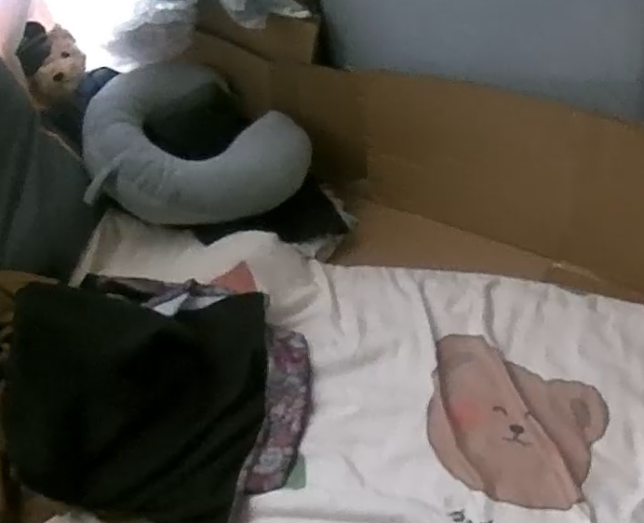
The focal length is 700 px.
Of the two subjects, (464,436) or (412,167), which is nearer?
(464,436)

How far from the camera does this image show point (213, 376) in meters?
0.694

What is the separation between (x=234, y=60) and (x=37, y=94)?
0.902ft

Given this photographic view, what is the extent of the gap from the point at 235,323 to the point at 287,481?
185 mm

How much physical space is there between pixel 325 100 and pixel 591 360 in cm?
49.0

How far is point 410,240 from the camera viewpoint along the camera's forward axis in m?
0.917

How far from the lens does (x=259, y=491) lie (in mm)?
641

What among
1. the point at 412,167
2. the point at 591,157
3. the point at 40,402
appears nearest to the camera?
the point at 40,402

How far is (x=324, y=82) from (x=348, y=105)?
4.6cm

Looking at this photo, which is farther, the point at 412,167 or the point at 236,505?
the point at 412,167

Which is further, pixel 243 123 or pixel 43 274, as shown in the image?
pixel 243 123

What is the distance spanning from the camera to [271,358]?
746mm

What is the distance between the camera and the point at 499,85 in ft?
2.592

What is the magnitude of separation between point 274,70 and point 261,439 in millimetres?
503

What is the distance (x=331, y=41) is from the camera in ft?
2.931

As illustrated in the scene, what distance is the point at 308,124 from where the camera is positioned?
0.956m

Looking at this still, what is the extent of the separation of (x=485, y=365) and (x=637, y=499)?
0.217 metres

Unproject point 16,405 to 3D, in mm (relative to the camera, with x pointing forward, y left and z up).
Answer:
(598, 296, -116)

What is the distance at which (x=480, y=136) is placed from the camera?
2.658 feet

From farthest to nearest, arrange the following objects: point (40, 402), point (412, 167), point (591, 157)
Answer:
point (412, 167)
point (591, 157)
point (40, 402)

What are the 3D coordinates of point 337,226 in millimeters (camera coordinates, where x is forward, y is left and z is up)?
(922, -20, 47)

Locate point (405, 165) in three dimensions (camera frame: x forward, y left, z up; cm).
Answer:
(91.9, -10.8, 13.1)

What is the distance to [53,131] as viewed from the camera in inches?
34.22
